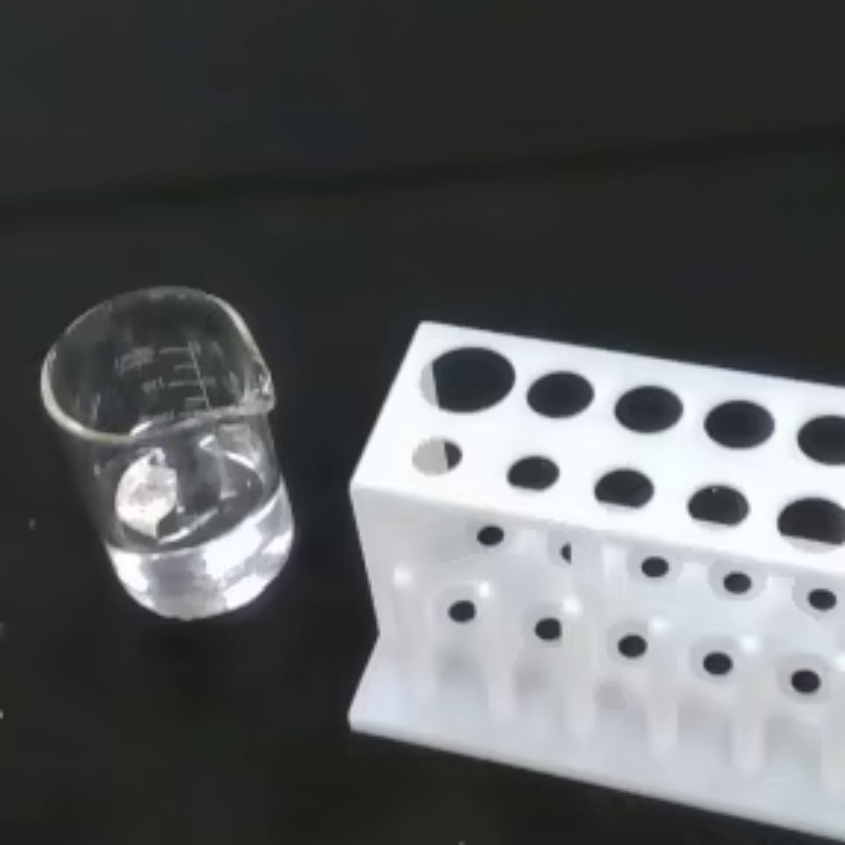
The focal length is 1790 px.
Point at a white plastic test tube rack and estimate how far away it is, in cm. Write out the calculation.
Position in the image: (649, 584)
Edge pixels: (698, 805), (778, 380)
Size in the image = sqrt((778 - 698)**2 + (805 - 380)**2) = 432 px
Actual size ~ 13.3 cm
Depth = focal length * actual size / size in the image = 1790 * 13.3 / 432 = 55.1 cm
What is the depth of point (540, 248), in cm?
74.0
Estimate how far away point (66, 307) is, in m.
0.73
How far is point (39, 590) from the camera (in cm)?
63.5
